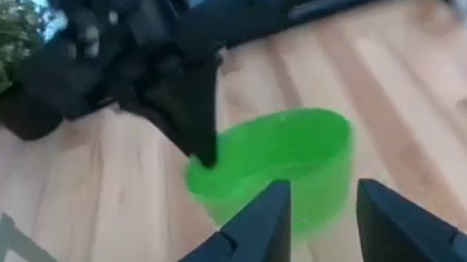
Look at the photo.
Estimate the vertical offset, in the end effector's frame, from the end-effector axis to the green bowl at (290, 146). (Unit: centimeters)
7.0 centimeters down.

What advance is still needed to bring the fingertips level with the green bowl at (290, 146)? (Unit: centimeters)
20.8 centimeters.

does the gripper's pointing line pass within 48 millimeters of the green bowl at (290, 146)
No.

